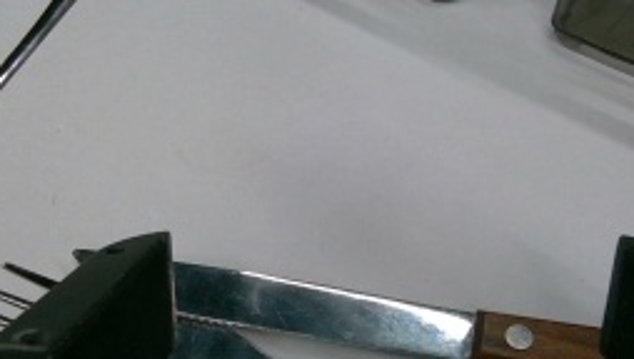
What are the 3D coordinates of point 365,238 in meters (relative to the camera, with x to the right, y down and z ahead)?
(0.013, 0.016, 0.148)

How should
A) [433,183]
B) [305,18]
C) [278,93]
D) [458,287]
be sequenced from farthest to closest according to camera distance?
1. [305,18]
2. [278,93]
3. [433,183]
4. [458,287]

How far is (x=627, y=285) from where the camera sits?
8.3 cm

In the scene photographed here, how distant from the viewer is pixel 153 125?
185 mm

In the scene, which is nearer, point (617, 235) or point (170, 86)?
point (617, 235)

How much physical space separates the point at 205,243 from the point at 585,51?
14.3cm

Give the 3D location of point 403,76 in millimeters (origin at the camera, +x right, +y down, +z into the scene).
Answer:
(30, -35, 189)

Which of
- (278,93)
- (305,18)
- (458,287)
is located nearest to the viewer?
(458,287)

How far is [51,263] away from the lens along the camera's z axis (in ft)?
0.500

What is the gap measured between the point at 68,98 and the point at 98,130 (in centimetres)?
2.3

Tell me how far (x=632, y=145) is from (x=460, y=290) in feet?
0.243

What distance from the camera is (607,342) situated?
0.089m

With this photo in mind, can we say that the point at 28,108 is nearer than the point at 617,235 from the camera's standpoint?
No

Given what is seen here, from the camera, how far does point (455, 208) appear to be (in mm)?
151

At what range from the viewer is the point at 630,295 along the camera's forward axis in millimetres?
82

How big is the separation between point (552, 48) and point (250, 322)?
14.1cm

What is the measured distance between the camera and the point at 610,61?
0.182 m

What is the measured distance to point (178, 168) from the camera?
0.171 metres

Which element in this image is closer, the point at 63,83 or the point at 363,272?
the point at 363,272

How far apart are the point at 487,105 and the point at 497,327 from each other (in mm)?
82

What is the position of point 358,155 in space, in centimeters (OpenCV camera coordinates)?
(1.3, -0.7, 16.7)

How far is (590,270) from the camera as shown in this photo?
134 millimetres
